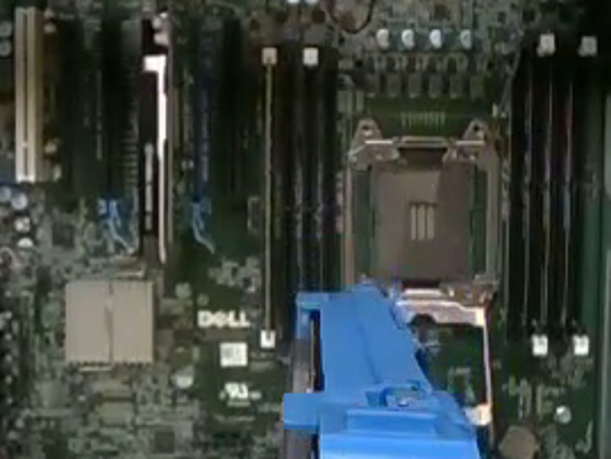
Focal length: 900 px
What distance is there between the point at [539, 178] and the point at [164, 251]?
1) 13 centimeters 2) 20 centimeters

2) 20 centimeters

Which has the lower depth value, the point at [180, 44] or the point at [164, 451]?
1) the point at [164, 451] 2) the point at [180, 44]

2) the point at [180, 44]

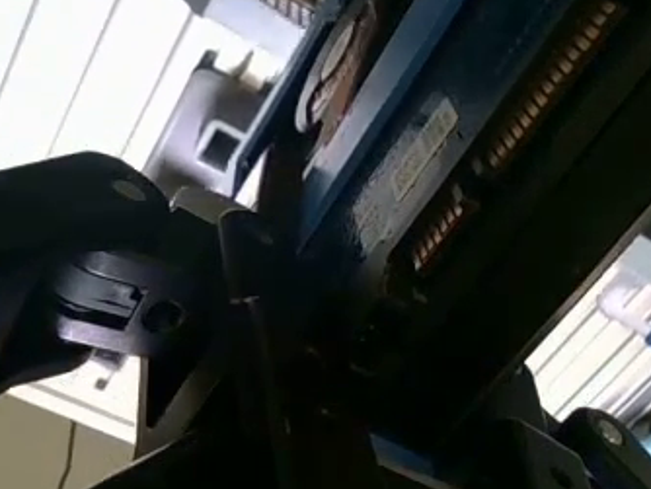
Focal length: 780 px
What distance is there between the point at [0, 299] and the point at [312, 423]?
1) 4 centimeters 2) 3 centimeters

1) 4 centimeters

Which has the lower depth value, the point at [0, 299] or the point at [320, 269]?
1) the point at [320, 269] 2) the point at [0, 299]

2) the point at [0, 299]

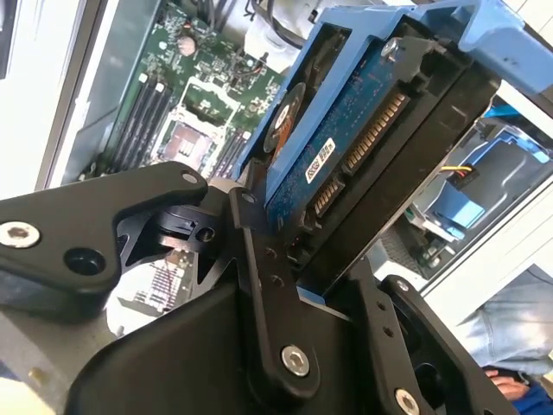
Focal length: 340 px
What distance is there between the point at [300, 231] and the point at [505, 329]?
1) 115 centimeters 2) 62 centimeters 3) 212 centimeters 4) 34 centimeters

1) 115 centimeters

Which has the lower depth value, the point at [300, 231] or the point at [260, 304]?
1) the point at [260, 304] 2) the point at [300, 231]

1) the point at [260, 304]

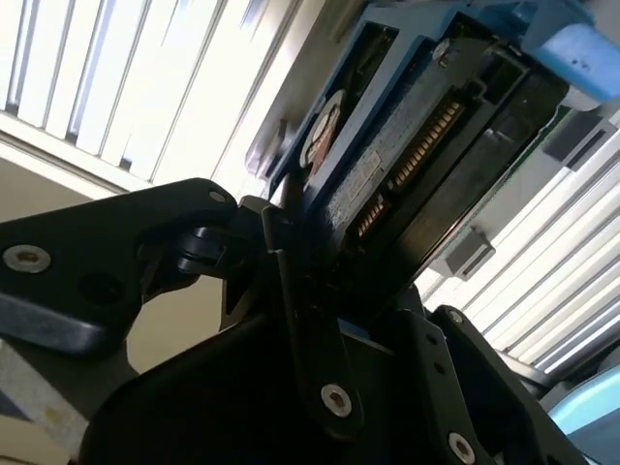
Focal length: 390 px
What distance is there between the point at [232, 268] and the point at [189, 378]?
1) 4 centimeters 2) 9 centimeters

1) 4 centimeters

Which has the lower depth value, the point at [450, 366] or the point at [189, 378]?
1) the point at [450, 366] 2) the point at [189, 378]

2) the point at [189, 378]

